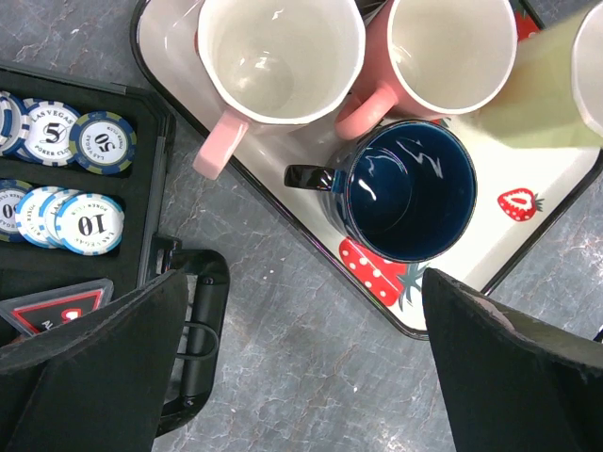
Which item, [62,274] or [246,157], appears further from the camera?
[246,157]

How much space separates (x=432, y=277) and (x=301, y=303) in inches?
8.41

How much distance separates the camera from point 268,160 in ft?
1.04

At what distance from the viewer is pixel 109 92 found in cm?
24.6

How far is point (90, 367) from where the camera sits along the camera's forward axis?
0.272 feet

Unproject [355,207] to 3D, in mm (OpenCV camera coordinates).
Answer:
(45, -15, 335)

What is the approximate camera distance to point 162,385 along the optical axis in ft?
0.40

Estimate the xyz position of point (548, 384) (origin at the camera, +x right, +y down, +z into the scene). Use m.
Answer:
(0.044, 0.028, 0.070)

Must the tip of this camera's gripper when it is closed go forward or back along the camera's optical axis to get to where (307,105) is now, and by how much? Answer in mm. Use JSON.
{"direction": "forward", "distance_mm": 89}

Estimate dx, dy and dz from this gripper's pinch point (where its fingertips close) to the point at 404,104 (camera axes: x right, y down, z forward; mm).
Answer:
(60, -90, 87)

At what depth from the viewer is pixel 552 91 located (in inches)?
9.76

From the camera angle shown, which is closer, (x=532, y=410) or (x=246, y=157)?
(x=532, y=410)

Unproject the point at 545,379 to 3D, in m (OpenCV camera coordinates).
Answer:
(0.044, 0.027, 0.071)

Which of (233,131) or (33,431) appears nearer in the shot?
(33,431)

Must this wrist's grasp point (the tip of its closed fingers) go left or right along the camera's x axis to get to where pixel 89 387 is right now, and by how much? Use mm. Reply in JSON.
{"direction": "left", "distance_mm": 43}

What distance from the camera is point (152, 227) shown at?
0.852 ft

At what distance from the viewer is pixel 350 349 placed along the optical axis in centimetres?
35.3

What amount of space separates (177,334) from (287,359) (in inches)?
8.70

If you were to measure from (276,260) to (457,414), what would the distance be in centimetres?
22.8

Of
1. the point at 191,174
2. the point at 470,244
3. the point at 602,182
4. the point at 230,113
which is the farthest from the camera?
the point at 602,182

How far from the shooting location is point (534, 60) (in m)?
0.26

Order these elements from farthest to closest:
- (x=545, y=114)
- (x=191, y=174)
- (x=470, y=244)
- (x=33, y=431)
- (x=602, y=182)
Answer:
1. (x=602, y=182)
2. (x=470, y=244)
3. (x=191, y=174)
4. (x=545, y=114)
5. (x=33, y=431)

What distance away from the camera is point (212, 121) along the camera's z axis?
0.30m

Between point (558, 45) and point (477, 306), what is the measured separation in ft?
0.71

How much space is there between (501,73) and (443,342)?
18.6 cm

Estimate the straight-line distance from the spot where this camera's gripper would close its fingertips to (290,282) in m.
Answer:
0.19

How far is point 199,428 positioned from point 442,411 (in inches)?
8.74
